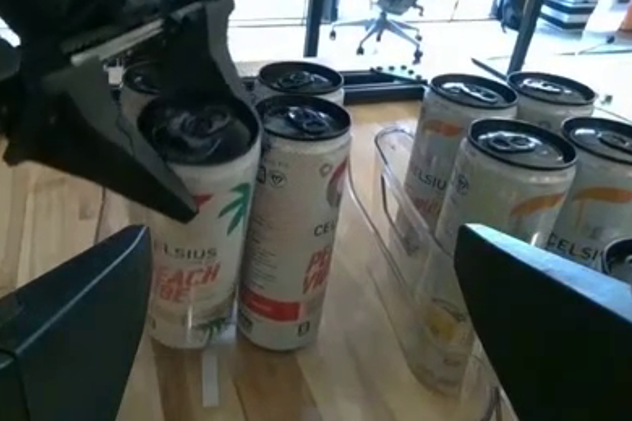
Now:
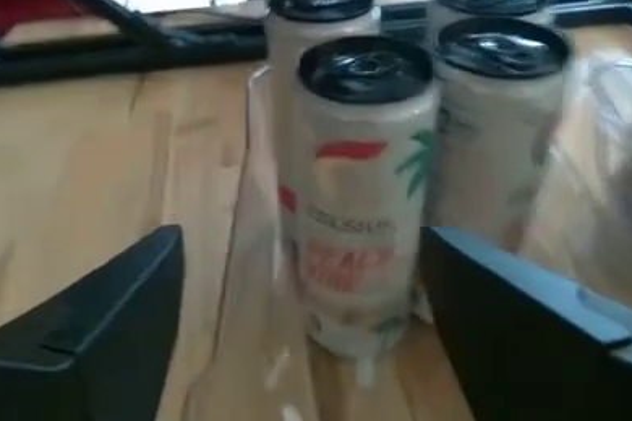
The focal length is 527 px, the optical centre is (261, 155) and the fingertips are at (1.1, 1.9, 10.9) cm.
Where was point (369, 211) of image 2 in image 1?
[196, 242]
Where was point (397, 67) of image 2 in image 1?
[230, 127]
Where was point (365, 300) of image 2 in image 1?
[191, 307]
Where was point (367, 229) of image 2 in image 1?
[194, 255]
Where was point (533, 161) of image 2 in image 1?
[328, 203]
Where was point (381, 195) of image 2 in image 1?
[207, 230]
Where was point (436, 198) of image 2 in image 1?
[254, 232]
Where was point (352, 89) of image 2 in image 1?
[189, 146]
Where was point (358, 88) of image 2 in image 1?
[194, 146]
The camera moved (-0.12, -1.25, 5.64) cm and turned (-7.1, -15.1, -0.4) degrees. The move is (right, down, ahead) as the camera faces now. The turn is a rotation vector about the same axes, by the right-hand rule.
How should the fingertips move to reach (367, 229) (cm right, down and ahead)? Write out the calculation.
In image 1: (194, 255)
Lens distortion: small
With the camera's turn undone = (194, 255) rotated by (7.1, 15.1, 0.4) degrees = (333, 188)
Shift in y = 188 - 229 = -41 px
Pixels from centre = 188 - 155 = 33 px
Depth = (focal length × move down - pixels from centre × move ahead) / shift = (527 × (-1.25) - 33 × 5.64) / (-41) = (-658.75 - 186.12) / (-41) = -844.87 / (-41) = 20.6 cm
Right of the camera = (x - centre x) × depth / focal length = (367 - 261) × 20.6 / 527 = 4.1 cm
Down from the camera = (y - centre y) × depth / focal length = (229 - 155) × 20.6 / 527 = 2.9 cm
Offset = (right, down, depth) - fingertips = (4.1, 2.9, 20.6) - (1.1, 1.9, 10.9) = (3.0, 1.0, 9.7) cm
Between the fingers? no
